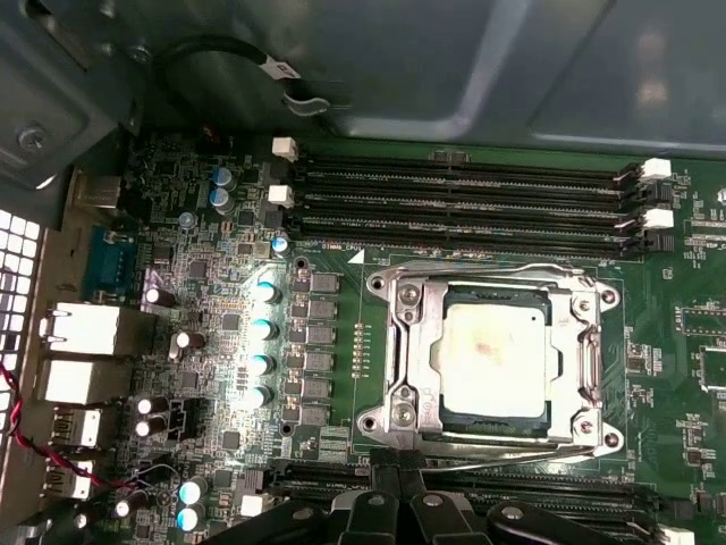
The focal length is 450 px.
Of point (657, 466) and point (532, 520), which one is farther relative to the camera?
point (657, 466)

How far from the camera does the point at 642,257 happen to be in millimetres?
185

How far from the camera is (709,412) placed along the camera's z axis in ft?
0.57

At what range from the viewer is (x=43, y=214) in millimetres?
153

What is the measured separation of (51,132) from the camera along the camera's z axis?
0.13 metres

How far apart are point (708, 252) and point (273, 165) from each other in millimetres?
182

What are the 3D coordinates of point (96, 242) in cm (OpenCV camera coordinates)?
(-10.6, -1.5, 17.8)

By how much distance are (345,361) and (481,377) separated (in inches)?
2.08

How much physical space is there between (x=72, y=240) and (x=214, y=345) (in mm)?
66

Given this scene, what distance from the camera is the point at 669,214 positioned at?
16.9 centimetres

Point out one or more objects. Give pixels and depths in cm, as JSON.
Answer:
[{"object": "thin lever", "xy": [526, 459], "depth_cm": 17.1}, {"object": "small capacitors", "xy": [263, 329], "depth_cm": 17.4}, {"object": "cover", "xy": [415, 357], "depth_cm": 17.4}, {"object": "socket", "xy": [496, 365], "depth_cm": 17.1}]

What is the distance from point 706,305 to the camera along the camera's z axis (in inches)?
7.14

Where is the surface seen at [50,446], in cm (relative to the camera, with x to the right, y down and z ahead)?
(-11.3, 6.1, 16.2)

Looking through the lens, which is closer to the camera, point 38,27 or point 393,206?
point 38,27

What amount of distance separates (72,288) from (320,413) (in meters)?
0.10

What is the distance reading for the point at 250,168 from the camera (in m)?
0.19

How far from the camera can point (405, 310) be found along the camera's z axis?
0.18 m

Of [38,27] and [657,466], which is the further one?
[657,466]
